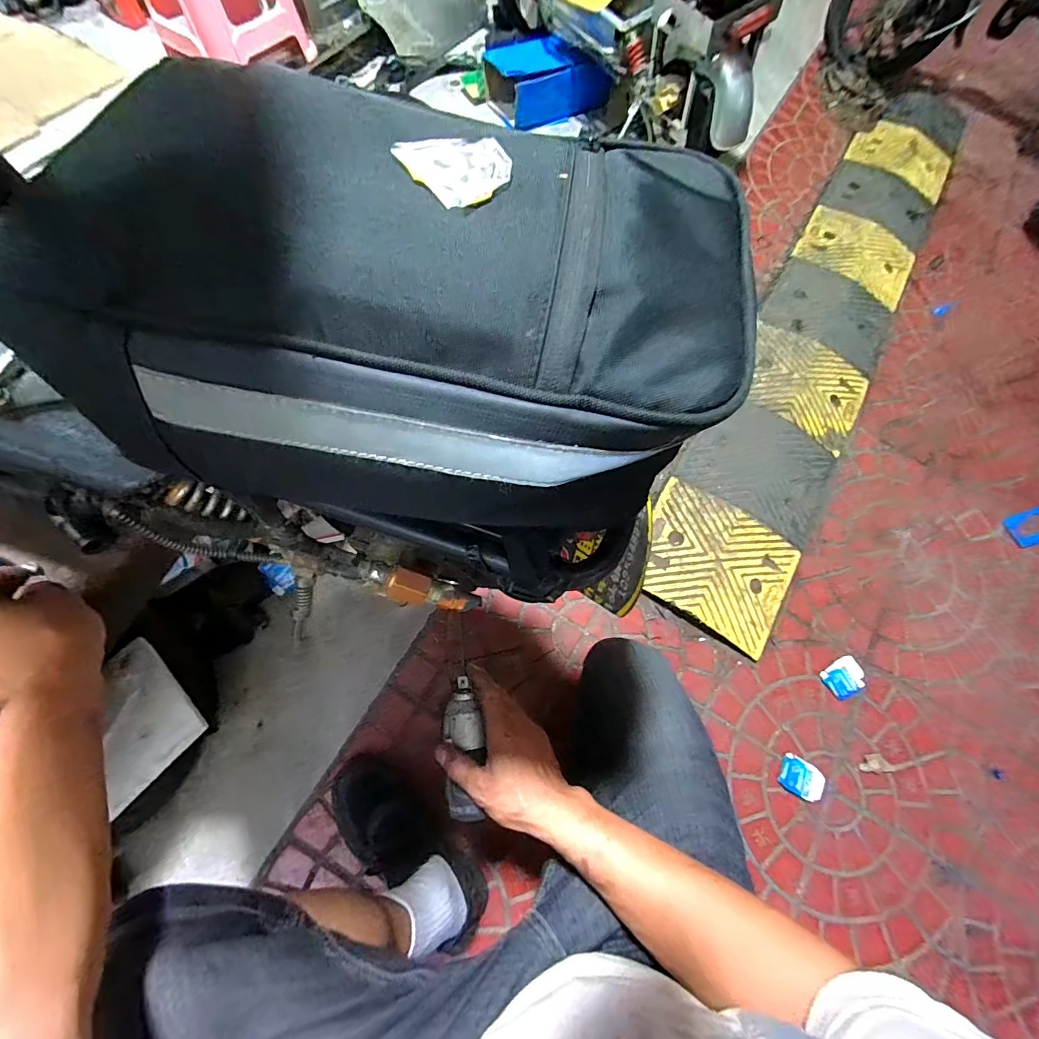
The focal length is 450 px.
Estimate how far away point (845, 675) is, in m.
0.834
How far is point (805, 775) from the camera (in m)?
0.769
